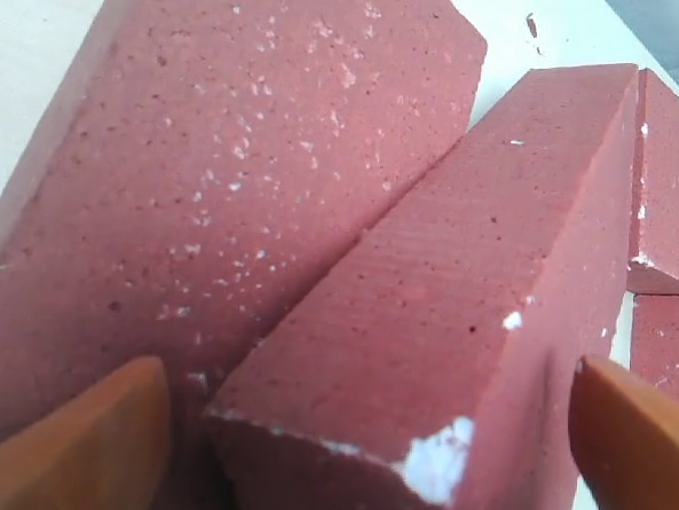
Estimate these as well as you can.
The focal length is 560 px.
Describe the move, relative to the hand, that would put the fingertips at the flecked brick at (245, 134).
Options: left: 3.3 centimetres, up: 4.8 centimetres, forward: 4.9 centimetres | left: 3.3 centimetres, down: 4.8 centimetres, forward: 4.9 centimetres | right: 3.3 centimetres, up: 4.8 centimetres, forward: 4.9 centimetres | right: 3.3 centimetres, down: 4.8 centimetres, forward: 4.9 centimetres
left: 3.3 centimetres, up: 4.8 centimetres, forward: 4.9 centimetres
